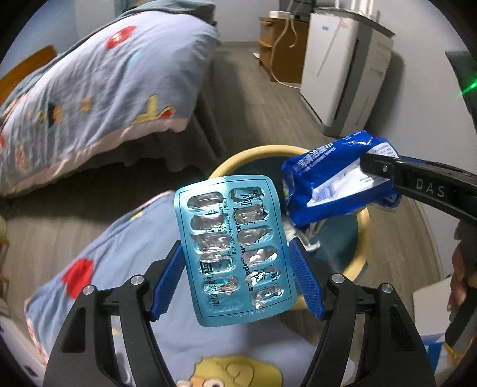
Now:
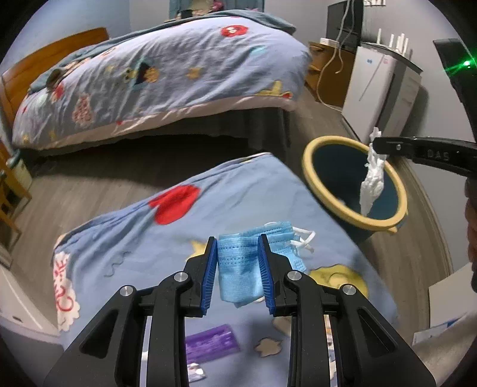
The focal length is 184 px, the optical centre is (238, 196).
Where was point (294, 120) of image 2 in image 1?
[241, 110]
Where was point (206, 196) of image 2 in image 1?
[99, 269]
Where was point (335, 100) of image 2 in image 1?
[292, 77]
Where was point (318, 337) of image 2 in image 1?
on the gripper
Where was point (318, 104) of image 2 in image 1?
[273, 83]
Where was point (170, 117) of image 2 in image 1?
[79, 159]
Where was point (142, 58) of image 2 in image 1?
[48, 98]
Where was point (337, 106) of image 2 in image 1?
[295, 83]
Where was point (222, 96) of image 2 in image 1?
[107, 131]
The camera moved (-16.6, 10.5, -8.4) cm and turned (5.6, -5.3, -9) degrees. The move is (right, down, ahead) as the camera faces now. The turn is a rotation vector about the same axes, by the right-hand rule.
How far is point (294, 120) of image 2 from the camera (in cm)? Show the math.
In image 1: (241, 110)
Lens distortion: too large to triangulate
Depth: about 98.3 cm
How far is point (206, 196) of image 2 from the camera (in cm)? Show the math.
In image 1: (99, 269)
Lens distortion: too large to triangulate
Depth: about 30.9 cm
